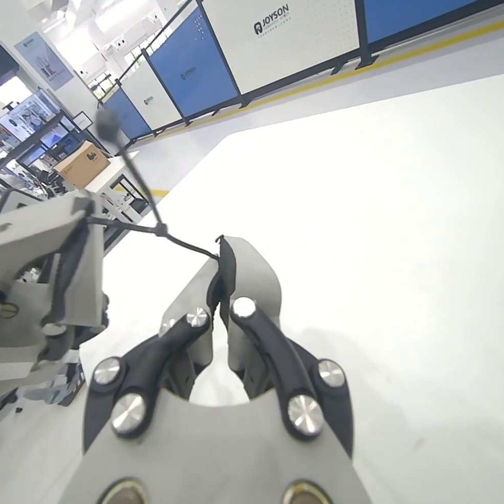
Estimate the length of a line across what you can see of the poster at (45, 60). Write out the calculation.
Physical size ≈ 33.1 cm
Endpoints: (34, 70), (55, 52)
Apparent size = √((55 − 34)² + (70 − 52)²) = 28 px
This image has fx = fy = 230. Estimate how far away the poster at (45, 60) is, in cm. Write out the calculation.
Depth = focal length × physical size / apparent size = 230 × 33.1 / 28 = 271.9 cm
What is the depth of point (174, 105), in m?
3.105
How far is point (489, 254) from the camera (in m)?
0.168
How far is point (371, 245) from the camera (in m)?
0.219
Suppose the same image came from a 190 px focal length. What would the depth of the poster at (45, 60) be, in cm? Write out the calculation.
Depth = focal length × physical size / apparent size = 190 × 33.1 / 28 = 224.6 cm
